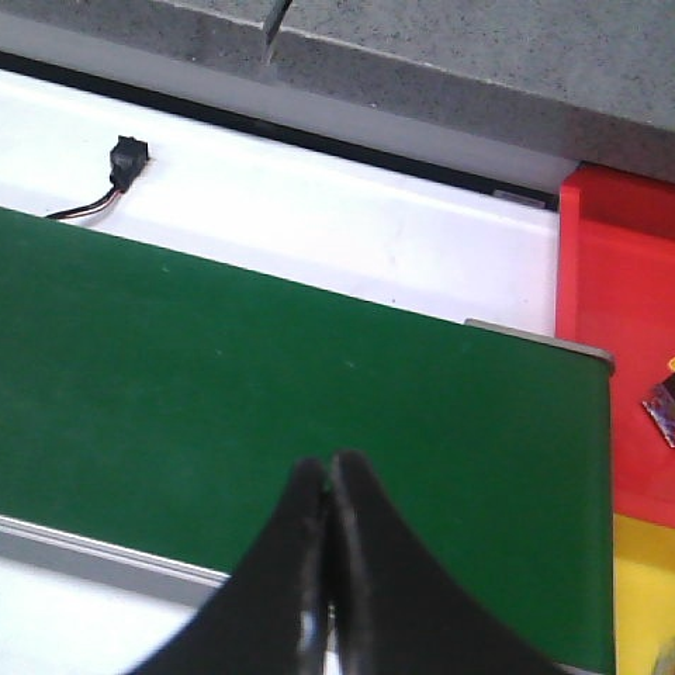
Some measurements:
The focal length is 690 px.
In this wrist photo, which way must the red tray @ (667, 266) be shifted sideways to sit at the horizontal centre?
Left
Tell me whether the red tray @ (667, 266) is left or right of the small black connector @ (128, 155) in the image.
Right
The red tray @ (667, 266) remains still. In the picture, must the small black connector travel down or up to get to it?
Down
